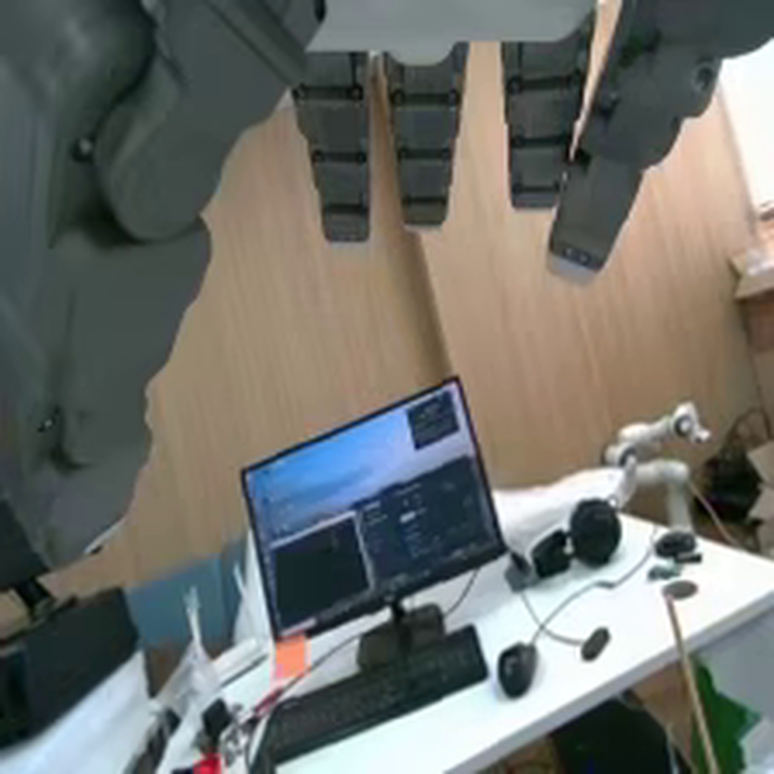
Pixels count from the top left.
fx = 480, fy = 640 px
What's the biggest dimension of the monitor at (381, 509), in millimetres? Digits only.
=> 523
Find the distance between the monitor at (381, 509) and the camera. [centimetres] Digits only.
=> 107.8
